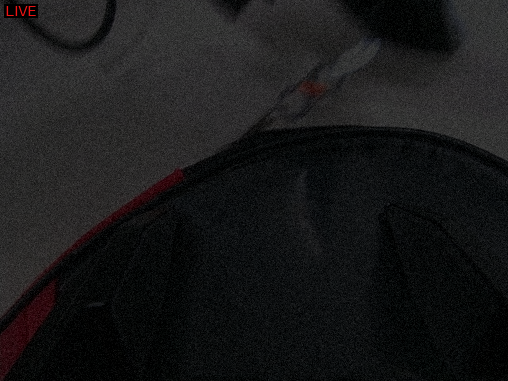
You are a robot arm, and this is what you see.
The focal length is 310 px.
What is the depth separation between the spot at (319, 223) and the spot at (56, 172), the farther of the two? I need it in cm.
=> About 2.2cm
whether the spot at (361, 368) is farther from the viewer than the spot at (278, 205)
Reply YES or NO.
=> NO
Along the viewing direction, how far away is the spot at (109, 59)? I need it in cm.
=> About 16.6cm
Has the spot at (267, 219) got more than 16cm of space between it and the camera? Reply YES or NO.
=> NO
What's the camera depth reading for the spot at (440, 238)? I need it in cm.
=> About 7.3cm
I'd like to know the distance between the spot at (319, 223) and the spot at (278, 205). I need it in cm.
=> About 1.5cm
